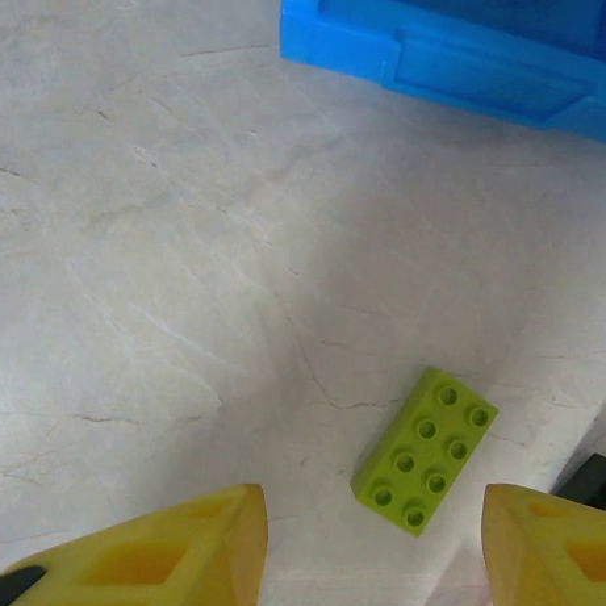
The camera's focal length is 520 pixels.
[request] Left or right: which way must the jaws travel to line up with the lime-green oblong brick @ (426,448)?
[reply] right
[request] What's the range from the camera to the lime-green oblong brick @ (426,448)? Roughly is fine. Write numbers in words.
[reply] twenty-one centimetres
